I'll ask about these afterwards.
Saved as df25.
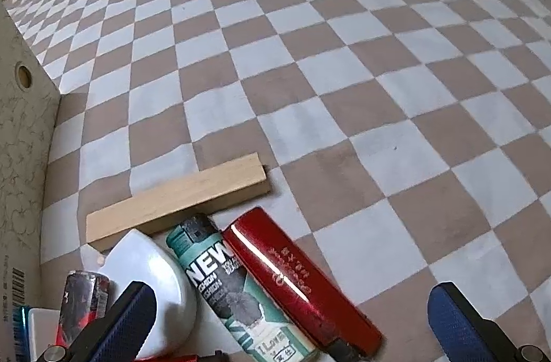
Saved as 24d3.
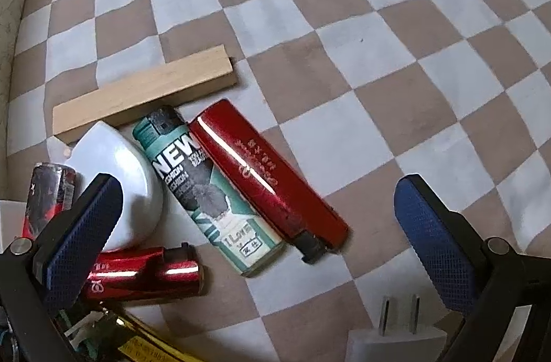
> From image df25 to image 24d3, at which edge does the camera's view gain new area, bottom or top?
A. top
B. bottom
B
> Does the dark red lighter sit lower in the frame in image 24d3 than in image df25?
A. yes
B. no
B
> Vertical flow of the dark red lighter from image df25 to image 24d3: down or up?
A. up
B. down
A
